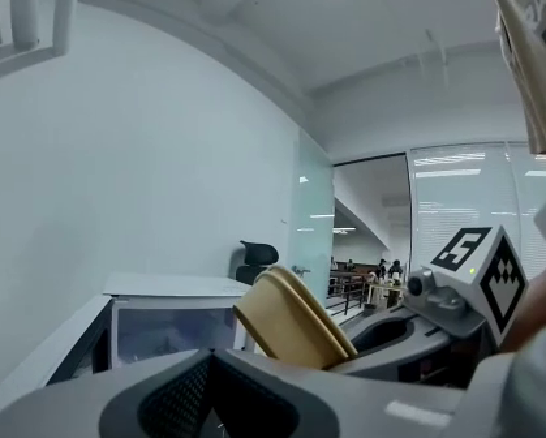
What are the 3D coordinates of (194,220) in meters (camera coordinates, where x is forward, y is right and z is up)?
(1.070, -0.442, -0.002)

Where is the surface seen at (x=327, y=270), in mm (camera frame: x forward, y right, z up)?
(2246, 639, -567)

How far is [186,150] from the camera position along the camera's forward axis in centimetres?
107.1

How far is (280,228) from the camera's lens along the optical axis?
1.723 m

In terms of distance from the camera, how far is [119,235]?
729 mm

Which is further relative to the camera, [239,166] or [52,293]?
[239,166]

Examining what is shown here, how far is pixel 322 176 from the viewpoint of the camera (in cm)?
233.4

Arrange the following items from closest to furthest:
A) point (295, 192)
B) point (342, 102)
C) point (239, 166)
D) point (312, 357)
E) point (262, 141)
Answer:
point (312, 357) → point (239, 166) → point (262, 141) → point (295, 192) → point (342, 102)

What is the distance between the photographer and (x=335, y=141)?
2.587 m

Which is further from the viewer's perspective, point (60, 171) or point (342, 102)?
point (342, 102)

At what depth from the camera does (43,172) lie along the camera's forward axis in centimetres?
47.4

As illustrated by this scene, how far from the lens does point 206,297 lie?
382mm

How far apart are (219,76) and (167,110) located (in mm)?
603

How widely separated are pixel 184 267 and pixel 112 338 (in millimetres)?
778

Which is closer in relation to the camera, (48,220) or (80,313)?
(80,313)

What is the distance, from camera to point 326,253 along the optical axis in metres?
2.244

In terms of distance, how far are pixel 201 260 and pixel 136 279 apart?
2.175 ft

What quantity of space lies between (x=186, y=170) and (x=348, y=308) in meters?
4.473

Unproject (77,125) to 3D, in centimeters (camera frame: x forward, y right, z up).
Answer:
(60.0, -84.0, 49.0)

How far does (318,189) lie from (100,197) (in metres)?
2.002

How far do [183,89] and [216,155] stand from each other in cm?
48.5

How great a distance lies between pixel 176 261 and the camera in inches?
37.52

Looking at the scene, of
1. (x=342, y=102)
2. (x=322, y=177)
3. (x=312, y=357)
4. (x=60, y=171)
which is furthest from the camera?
(x=342, y=102)
